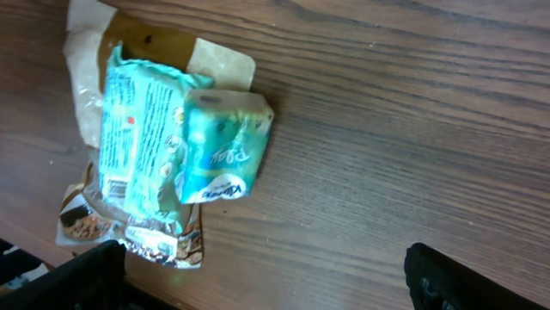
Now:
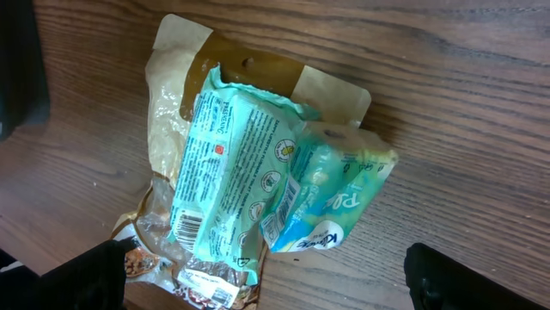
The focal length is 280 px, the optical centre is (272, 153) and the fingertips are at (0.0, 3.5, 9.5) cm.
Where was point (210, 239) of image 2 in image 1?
[134, 198]
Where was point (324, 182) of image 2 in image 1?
[202, 140]
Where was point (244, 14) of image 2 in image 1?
out of view
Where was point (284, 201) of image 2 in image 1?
[184, 159]
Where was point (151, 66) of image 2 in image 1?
[67, 48]
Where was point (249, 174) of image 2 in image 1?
[155, 139]
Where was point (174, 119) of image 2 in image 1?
[96, 96]
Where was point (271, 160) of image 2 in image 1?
[171, 126]
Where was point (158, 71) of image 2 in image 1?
[73, 52]
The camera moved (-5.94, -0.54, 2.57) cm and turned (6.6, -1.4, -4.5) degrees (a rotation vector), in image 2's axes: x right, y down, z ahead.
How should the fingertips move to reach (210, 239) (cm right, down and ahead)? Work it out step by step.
In image 1: (134, 198)
Lens distortion: small
Without the rotation = (134, 198) rotated by (-6.6, 1.4, 4.5) degrees = (135, 220)
Shift in x = 135 - 210 = -75 px
Pixels from centre = 135 - 272 = -137 px
Depth = (focal length * move right - pixels from centre * move ahead) / shift = (280 * (-5.94) - (-137) * 2.57) / (-75) = (-1663.2 - (-352.09)) / (-75) = -1311.11 / (-75) = 17.5 cm
Right of the camera = (x - centre x) * depth / focal length = (210 - 272) * 17.5 / 280 = -3.9 cm
Down from the camera = (y - centre y) * depth / focal length = (239 - 153) * 17.5 / 280 = 5.4 cm
From the fingertips = (right, down, depth) - fingertips = (-3.9, 5.4, 17.5) - (0.0, 3.5, 9.5) = (-3.9, 1.9, 8.0) cm
Is that point where the fingertips would close? no
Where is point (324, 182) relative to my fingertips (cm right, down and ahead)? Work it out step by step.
In image 1: (202, 140)
Lens distortion: small
Without the rotation = (202, 140) rotated by (-6.6, 1.4, 4.5) degrees = (209, 167)
Shift in x = 209 - 324 = -115 px
Pixels from centre = 209 - 272 = -63 px
Depth = (focal length * move right - pixels from centre * move ahead) / shift = (280 * (-5.94) - (-63) * 2.57) / (-115) = (-1663.2 - (-161.91)) / (-115) = -1501.29 / (-115) = 13.1 cm
Right of the camera = (x - centre x) * depth / focal length = (324 - 272) * 13.1 / 280 = 2.4 cm
Down from the camera = (y - centre y) * depth / focal length = (182 - 153) * 13.1 / 280 = 1.4 cm
From the fingertips = (right, down, depth) - fingertips = (2.4, 1.4, 13.1) - (0.0, 3.5, 9.5) = (2.4, -2.1, 3.6) cm
Is that point where the fingertips would close? no
